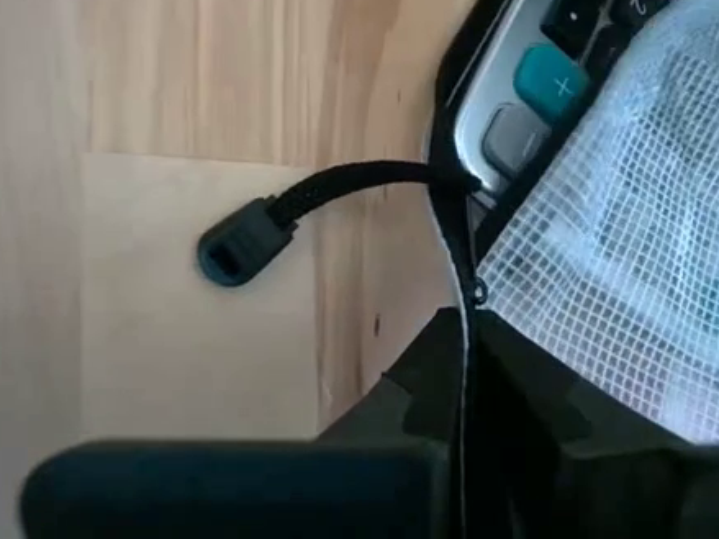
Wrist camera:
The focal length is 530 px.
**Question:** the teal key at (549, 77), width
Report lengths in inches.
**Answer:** Around 0.7 inches, I'd say.

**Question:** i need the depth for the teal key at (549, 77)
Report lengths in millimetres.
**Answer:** 131 millimetres from the camera.

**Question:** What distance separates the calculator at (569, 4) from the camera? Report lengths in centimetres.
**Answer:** About 13.3 centimetres from the camera.

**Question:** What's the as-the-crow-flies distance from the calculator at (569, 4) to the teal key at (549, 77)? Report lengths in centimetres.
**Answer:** Approximately 2.0 centimetres.

